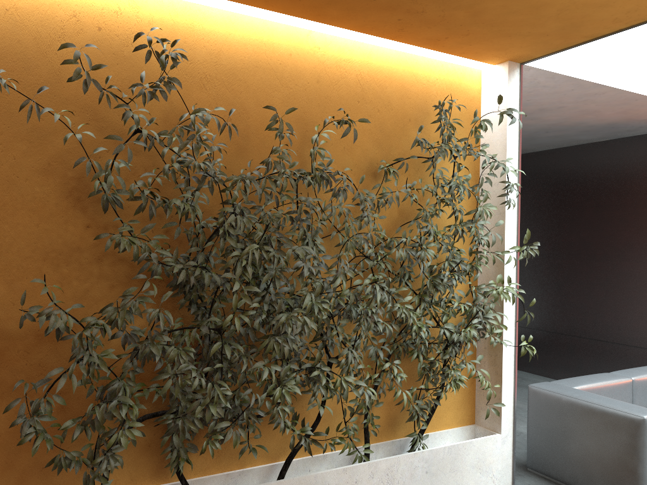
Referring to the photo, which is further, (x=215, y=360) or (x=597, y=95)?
(x=597, y=95)

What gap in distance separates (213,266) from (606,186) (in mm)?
5524

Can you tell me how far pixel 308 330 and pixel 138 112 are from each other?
143 centimetres

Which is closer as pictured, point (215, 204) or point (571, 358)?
point (215, 204)

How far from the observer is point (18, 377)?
265cm

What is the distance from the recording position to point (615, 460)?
11.9 ft

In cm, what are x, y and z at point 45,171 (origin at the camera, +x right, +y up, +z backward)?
(-134, 34, -270)

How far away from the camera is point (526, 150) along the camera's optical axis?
24.6 ft

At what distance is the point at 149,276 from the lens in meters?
2.94

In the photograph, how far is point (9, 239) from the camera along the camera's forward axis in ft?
8.61

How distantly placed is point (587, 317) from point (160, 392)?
5.88 m

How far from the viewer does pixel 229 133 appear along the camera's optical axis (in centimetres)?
287

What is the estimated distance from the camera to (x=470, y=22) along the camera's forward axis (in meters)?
3.25

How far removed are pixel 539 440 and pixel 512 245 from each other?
4.86ft

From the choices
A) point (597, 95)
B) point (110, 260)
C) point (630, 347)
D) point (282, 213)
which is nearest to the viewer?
point (110, 260)

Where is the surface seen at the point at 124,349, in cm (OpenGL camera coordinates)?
(-93, -50, -262)

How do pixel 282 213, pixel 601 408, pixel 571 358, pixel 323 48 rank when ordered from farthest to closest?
pixel 571 358, pixel 601 408, pixel 323 48, pixel 282 213

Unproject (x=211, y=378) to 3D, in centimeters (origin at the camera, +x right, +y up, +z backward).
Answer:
(-62, -76, -312)

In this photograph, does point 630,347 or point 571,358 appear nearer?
point 630,347

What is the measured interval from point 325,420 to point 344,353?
2.08ft

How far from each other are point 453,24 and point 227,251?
1.87m

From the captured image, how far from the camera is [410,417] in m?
3.52

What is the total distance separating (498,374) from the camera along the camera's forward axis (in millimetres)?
3917
